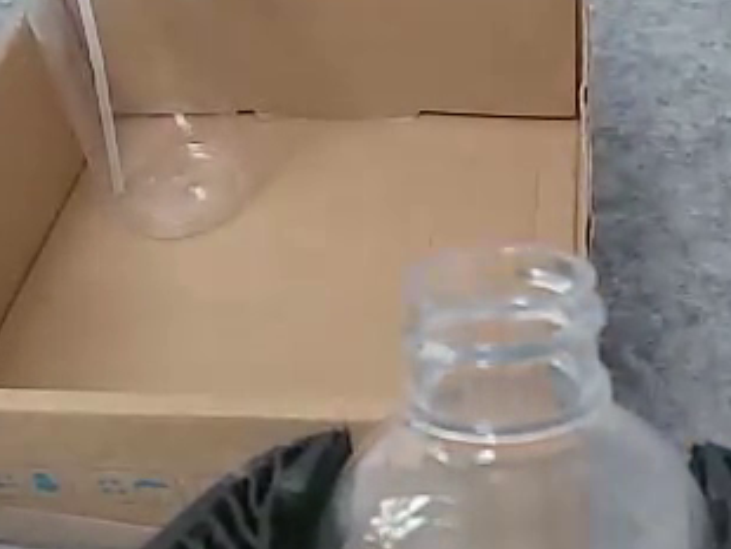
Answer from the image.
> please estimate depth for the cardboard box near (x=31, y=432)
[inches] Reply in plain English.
From the lens, the cardboard box near (x=31, y=432) is about 8.4 in away.
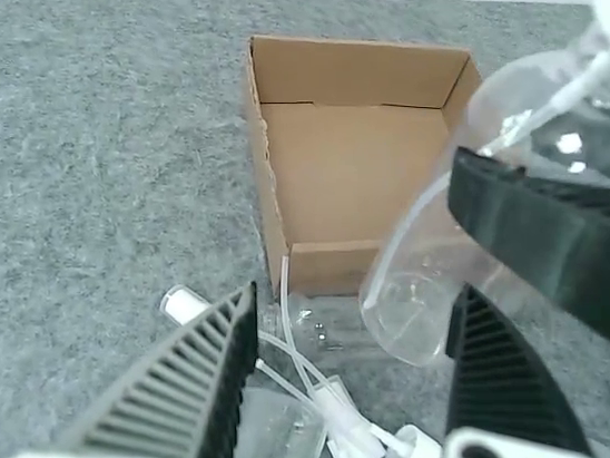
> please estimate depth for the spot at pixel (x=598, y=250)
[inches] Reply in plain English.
From the lens, the spot at pixel (x=598, y=250) is about 2.7 in away.
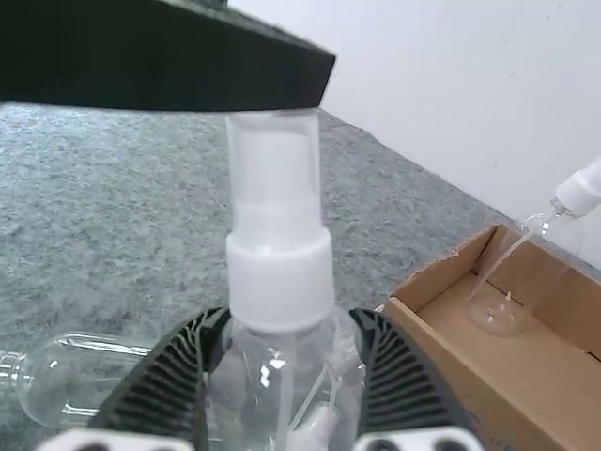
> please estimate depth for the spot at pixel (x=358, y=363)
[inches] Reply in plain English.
From the lens, the spot at pixel (x=358, y=363) is about 4.2 in away.
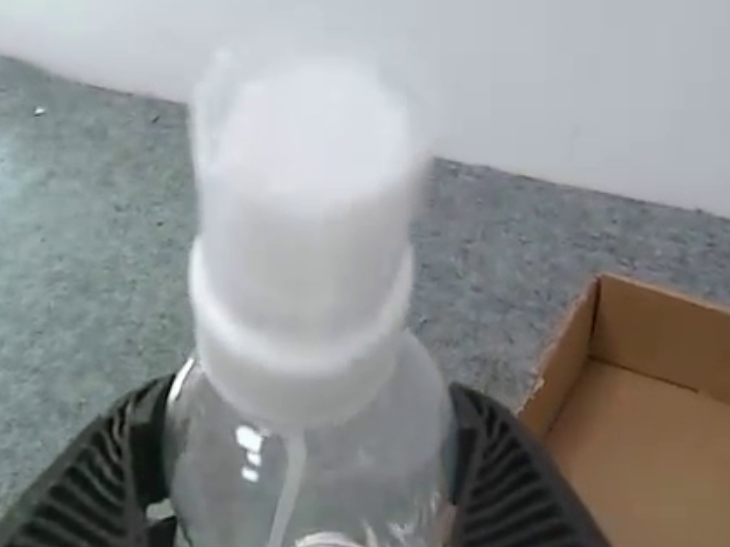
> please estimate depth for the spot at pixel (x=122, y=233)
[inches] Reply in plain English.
From the lens, the spot at pixel (x=122, y=233) is about 19.1 in away.
